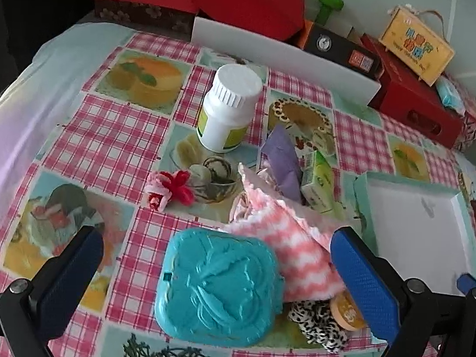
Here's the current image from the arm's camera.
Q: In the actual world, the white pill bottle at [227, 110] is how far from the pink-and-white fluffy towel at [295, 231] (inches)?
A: 5.4 inches.
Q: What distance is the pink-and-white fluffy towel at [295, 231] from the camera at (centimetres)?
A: 18.7 centimetres.
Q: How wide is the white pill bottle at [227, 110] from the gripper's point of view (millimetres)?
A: 55 millimetres.
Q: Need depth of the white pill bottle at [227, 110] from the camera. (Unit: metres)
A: 0.268 metres.
